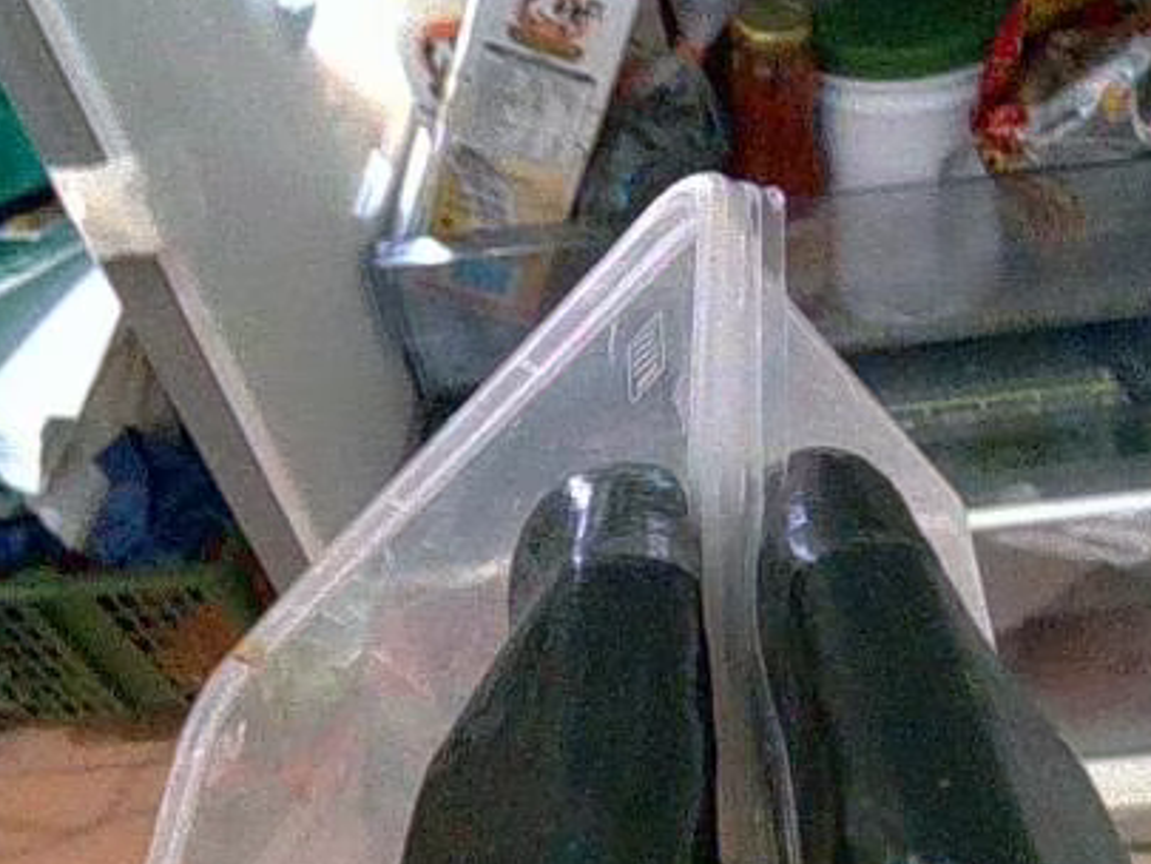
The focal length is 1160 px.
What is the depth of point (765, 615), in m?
0.083
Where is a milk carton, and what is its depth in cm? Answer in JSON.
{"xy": [521, 66], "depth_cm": 51.6}
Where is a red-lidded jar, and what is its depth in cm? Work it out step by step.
Pixel: (777, 89)
Edge pixels: (729, 99), (817, 95)
Span in the image = √((817 - 729)² + (99 - 95)²) = 88 px
Real span ≈ 4.1 cm
Distance from the camera = focal length · real span / span in the image = 1160 · 4.1 / 88 = 54.0 cm
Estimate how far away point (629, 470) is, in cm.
9.0
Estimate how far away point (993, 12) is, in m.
0.529
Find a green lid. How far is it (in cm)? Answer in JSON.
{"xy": [899, 27], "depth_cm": 53.0}
